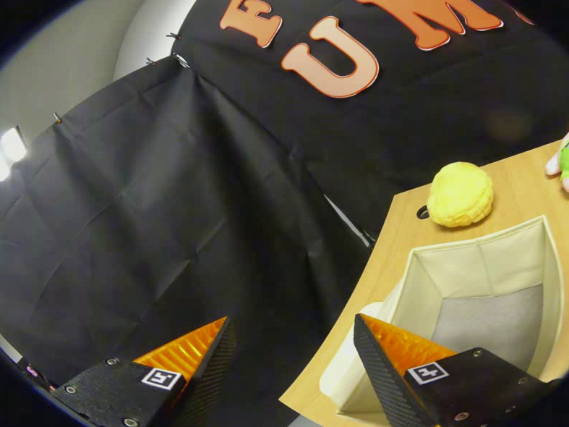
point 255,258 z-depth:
88.3 centimeters
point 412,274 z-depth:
28.5 centimeters
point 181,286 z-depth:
75.0 centimeters
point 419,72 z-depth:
48.0 centimeters
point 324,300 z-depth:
100.3 centimeters
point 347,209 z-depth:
113.8 centimeters
